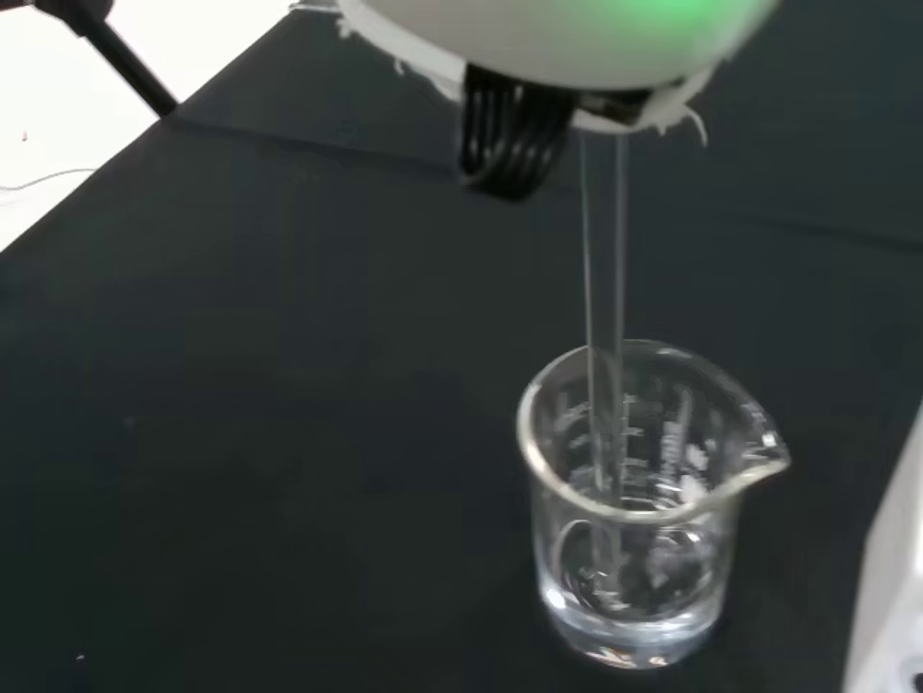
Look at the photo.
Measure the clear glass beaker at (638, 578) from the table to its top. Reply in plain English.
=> It's 9.8 centimeters tall.
